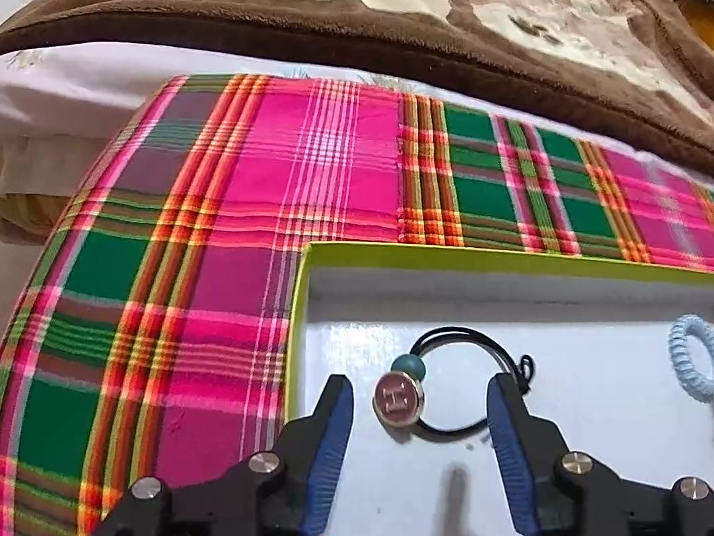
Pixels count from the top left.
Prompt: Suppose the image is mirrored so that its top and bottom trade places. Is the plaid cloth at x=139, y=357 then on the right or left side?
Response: left

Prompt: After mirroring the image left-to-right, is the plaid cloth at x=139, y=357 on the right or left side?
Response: right

